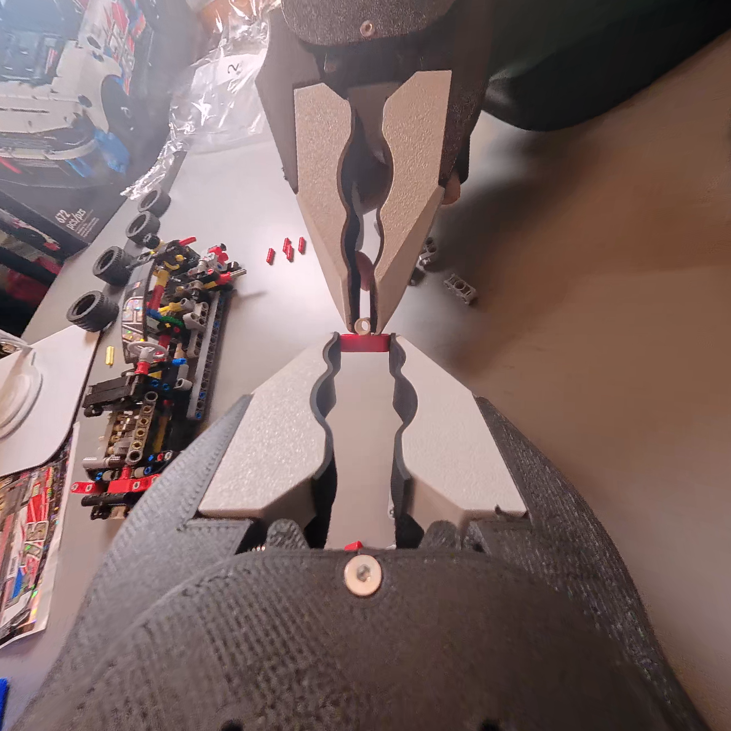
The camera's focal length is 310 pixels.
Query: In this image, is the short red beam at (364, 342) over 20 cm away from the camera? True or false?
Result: false
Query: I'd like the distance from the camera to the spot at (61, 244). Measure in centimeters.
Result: 44.8 cm
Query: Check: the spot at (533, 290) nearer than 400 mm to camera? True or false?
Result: true
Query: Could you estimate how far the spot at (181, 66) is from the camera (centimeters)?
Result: 47.4 cm
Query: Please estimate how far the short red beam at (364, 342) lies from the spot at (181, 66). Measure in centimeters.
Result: 62.9 cm
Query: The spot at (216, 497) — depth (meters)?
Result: 0.066 m
